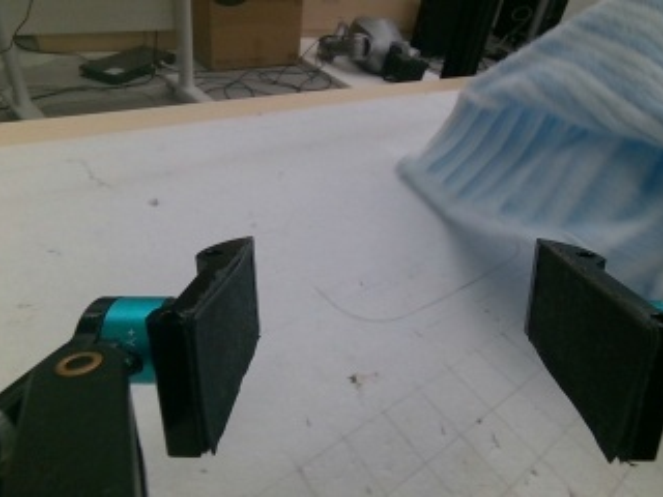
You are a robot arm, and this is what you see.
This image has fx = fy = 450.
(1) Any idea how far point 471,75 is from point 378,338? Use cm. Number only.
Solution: 141.3
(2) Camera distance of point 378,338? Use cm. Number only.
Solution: 20.3
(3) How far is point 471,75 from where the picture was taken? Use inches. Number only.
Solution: 55.6
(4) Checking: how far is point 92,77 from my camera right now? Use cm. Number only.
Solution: 193.4
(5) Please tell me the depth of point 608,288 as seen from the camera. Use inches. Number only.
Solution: 3.0
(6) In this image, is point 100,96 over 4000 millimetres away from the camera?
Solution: No.
